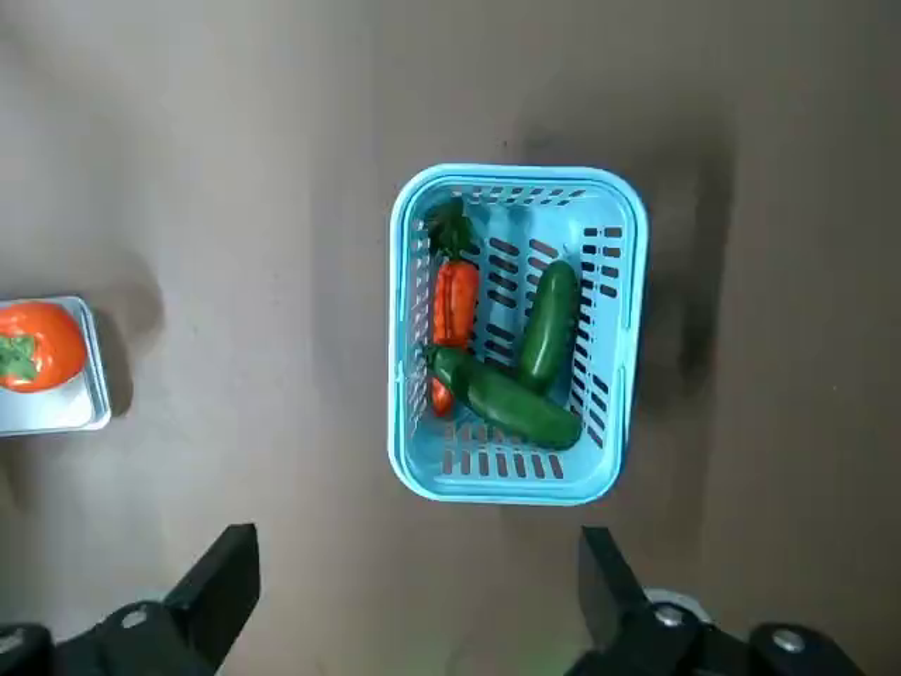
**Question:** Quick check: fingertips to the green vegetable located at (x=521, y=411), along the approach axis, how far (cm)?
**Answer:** 36.4 cm

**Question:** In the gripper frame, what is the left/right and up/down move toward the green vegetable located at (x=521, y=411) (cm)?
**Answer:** right by 7.3 cm; down by 5.6 cm

